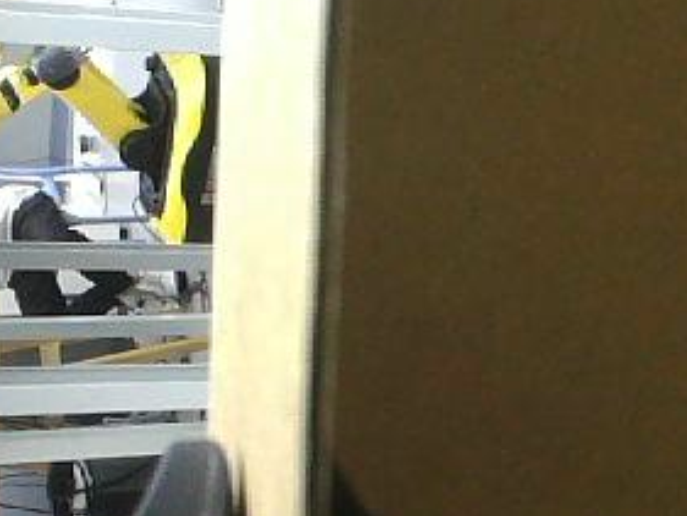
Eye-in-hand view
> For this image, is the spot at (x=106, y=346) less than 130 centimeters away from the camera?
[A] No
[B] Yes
A
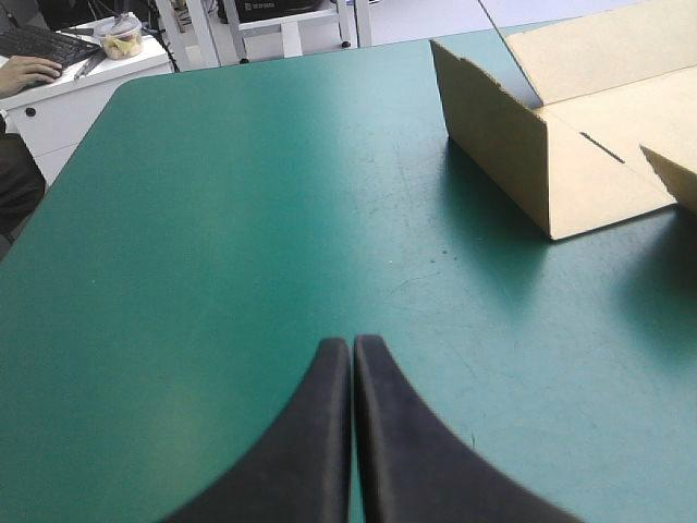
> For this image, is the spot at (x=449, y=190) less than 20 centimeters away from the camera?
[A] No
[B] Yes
A
